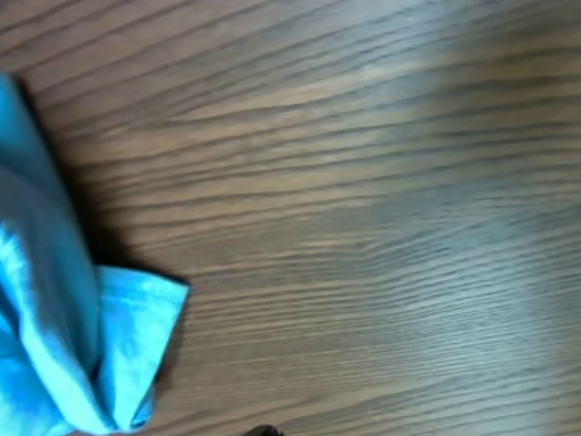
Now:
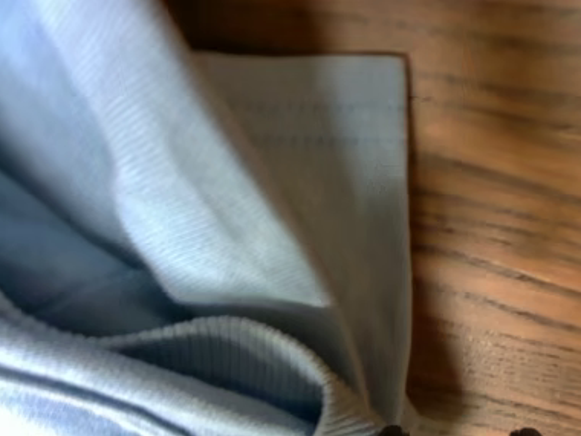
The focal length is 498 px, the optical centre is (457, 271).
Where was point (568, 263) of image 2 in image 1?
[163, 190]
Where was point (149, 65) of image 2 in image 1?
out of view
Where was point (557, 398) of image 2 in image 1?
[223, 261]
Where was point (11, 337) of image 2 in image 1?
out of view
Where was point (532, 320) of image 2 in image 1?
[175, 225]
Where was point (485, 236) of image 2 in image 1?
[122, 194]
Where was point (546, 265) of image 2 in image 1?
[156, 195]
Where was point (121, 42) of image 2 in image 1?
out of view
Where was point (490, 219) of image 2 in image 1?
[117, 185]
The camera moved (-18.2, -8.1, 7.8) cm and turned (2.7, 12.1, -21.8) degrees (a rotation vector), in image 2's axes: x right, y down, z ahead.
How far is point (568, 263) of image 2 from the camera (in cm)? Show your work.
Same point in image 1: (163, 190)
Lens distortion: small
Corrected for the turn = (163, 190) rotated by (-2.7, -12.1, 21.8) degrees = (65, 63)
Parallax in x = 65 − 568 = -503 px
Pixels from centre = 65 − 457 = -392 px
Depth = (focal length × move right − pixels from centre × move ahead) / parallax = (498 × (-18.2) − (-392) × 7.8) / (-503) = (-9063.6 − (-3057.6)) / (-503) = -6006 / (-503) = 11.9 cm
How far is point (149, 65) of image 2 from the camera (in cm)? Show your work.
Same point in image 1: out of view, so can't triangulate
Depth ≈ 9.5 cm
